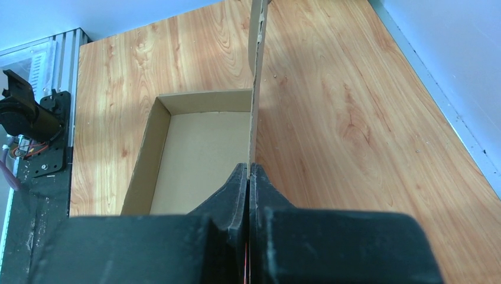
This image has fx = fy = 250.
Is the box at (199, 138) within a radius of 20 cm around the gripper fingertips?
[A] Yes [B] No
B
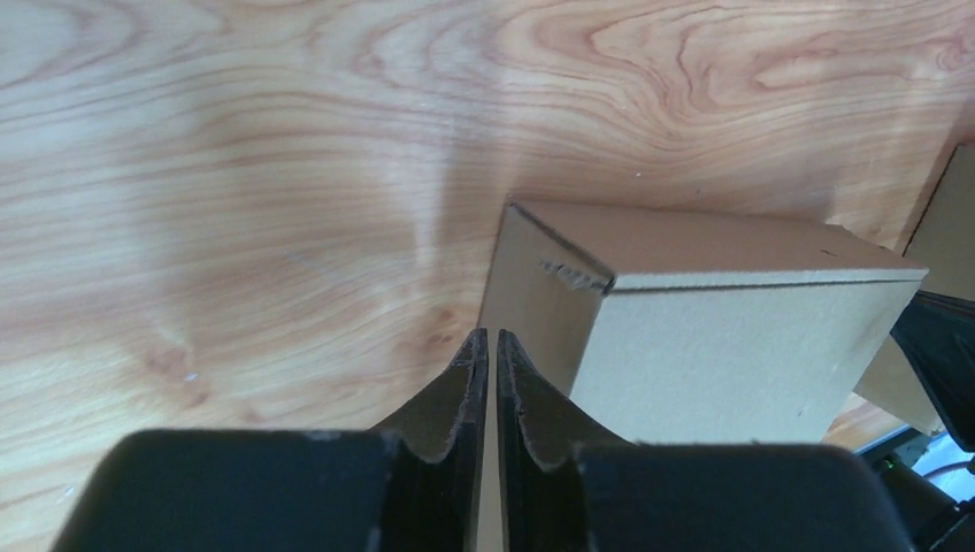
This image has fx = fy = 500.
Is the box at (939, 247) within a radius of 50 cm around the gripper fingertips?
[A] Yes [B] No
A
